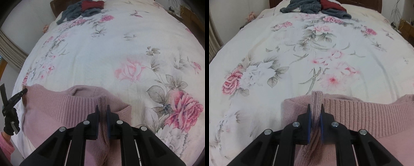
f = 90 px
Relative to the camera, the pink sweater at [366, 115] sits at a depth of 5.3in.
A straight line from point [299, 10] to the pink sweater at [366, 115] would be 34.0in long.
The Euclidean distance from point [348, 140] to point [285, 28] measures 19.8in.
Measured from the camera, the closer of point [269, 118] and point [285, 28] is point [269, 118].
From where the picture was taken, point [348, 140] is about 2.1in away.
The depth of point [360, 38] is 13.7in.
